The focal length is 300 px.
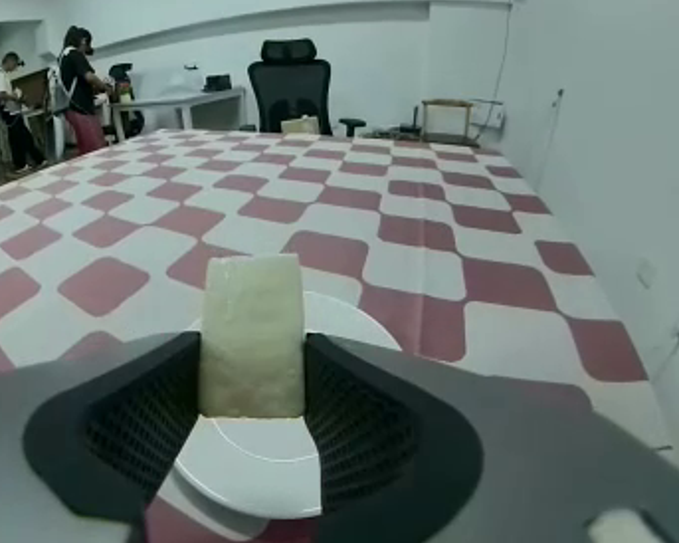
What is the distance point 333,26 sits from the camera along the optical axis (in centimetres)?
206.9

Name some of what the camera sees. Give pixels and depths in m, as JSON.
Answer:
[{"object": "food", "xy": [250, 316], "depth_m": 0.099}, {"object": "black office chair", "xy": [288, 84], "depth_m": 1.559}, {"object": "round white plate", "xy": [361, 327], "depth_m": 0.221}]

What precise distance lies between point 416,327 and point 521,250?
0.578 feet

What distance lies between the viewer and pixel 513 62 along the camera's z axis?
1.911 metres

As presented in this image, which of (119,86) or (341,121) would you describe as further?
(119,86)

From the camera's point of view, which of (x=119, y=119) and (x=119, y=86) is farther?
(x=119, y=119)

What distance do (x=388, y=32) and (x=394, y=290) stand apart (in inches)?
105.43

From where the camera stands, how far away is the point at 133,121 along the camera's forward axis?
8.534 ft

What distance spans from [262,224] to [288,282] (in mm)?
259

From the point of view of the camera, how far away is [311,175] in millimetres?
483

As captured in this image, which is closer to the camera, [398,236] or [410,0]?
[398,236]

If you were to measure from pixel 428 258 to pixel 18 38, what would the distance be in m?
6.380

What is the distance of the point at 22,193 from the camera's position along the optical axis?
1.174ft

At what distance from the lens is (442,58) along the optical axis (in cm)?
208.1

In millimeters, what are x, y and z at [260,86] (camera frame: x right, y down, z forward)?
(-437, -1104, 1522)

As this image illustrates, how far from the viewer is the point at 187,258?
0.279 m

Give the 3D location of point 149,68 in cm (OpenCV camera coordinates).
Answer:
(-216.6, -234.3, 248.5)

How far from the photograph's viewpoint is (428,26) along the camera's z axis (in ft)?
6.454
